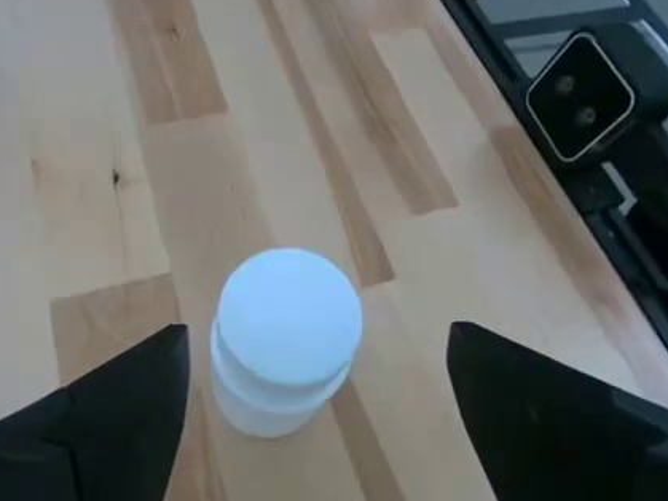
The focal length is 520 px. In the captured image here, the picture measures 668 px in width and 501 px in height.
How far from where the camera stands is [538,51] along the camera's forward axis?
1.641 m

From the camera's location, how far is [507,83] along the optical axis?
283 millimetres

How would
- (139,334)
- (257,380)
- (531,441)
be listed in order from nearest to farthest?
(531,441), (257,380), (139,334)

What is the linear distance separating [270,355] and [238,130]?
0.473ft

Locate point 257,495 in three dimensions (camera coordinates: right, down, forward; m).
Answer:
(-0.025, 0.081, 0.167)

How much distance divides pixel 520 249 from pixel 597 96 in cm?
7.1

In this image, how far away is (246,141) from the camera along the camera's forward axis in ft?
0.767

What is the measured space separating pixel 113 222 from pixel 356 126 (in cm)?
12.1

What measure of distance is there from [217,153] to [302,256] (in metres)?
0.113

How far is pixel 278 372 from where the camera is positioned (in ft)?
0.388

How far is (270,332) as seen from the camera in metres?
0.122

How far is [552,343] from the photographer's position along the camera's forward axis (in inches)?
8.54

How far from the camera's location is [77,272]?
189 millimetres

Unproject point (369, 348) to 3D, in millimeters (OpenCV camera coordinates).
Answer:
(13, 37, 199)

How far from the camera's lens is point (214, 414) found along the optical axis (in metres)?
0.176

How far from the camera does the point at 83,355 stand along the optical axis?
0.176 m

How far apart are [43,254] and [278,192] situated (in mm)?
98

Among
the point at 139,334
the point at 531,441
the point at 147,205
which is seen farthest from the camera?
the point at 147,205

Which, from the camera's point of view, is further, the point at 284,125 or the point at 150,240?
the point at 284,125

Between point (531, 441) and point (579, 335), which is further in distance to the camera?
point (579, 335)

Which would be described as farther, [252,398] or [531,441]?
[252,398]

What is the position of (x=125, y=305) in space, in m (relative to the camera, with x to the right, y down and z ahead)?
(-0.079, 0.021, 0.187)

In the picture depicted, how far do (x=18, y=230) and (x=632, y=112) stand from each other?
0.817ft
